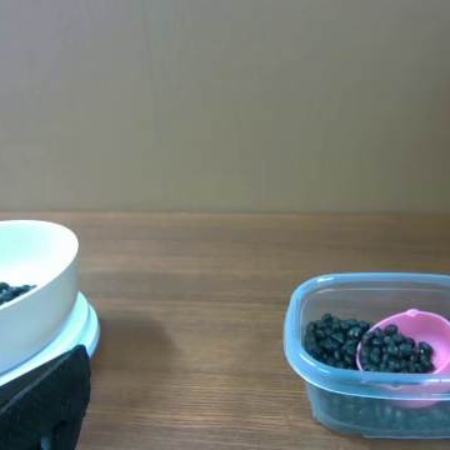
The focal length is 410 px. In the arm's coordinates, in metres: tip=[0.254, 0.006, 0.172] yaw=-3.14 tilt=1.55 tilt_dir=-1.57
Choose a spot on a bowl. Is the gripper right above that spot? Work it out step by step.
Bowl: pixel (18, 251)
Going straight down, the gripper lands: below the picture
Gap right in the picture ≈ -0.260 m
Gap up in the picture ≈ 0.260 m
Picture right, in the arm's axes = (cos(yaw), sin(yaw)) = (cos(-3.14), sin(-3.14)) = (-1.000, -0.002)
Picture up, in the arm's axes = (-sin(yaw), cos(yaw)) = (0.002, -1.000)
Move = gap right * picture right + gap up * picture up = -0.260 * (-1.000, -0.002) + 0.260 * (0.002, -1.000) = (0.261, -0.259) m
Goal = tip + move = (0.254, 0.006) + (0.261, -0.259) = (0.515, -0.253) m
Length of the move = sqrt(0.261^2 + (-0.259)^2) = 0.368 m
Lined up (within 0.02 m)? 0.368 >= 0.02, so no
